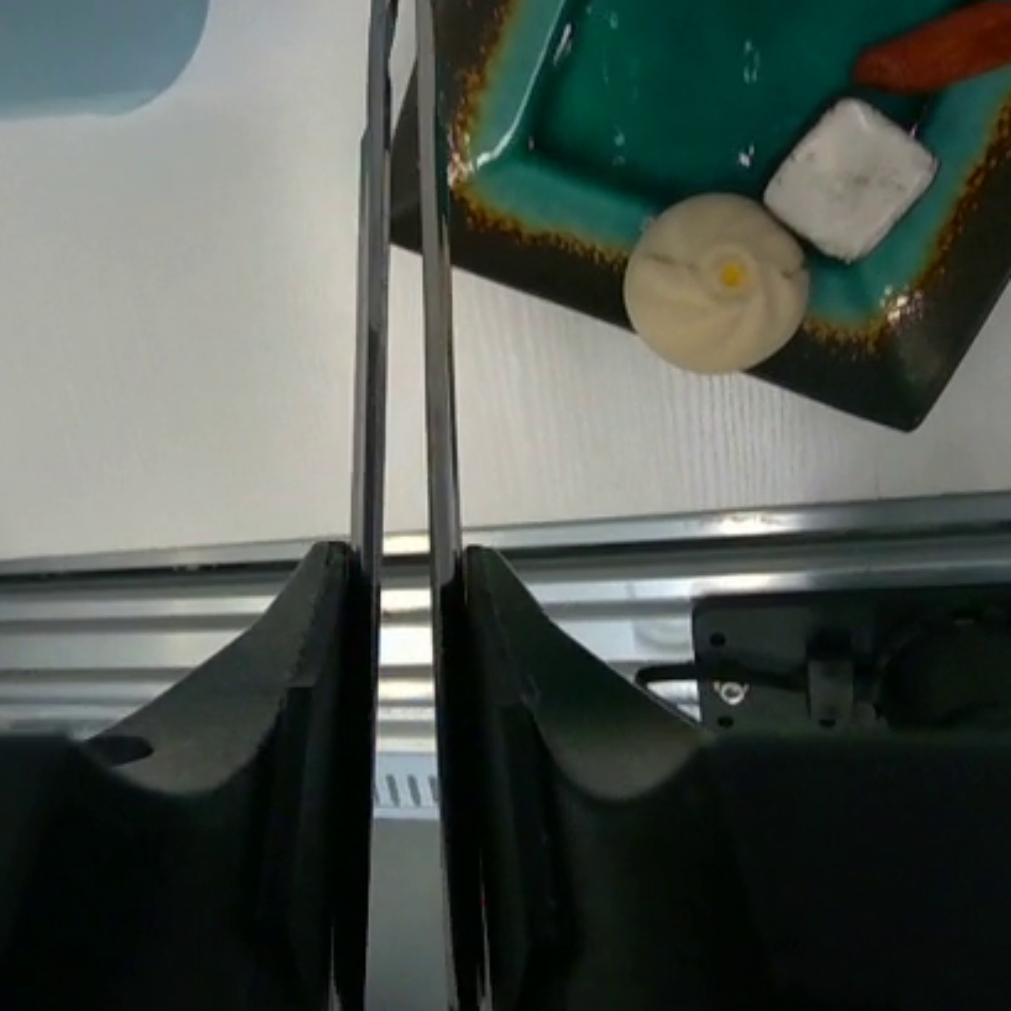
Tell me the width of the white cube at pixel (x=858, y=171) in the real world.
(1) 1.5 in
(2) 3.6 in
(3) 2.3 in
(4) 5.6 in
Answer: 1
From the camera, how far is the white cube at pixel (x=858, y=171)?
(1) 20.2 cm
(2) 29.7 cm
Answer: 2
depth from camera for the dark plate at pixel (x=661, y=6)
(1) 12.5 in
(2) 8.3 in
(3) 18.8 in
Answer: 1
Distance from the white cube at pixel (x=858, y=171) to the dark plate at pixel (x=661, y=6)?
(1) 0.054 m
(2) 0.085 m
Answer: 2
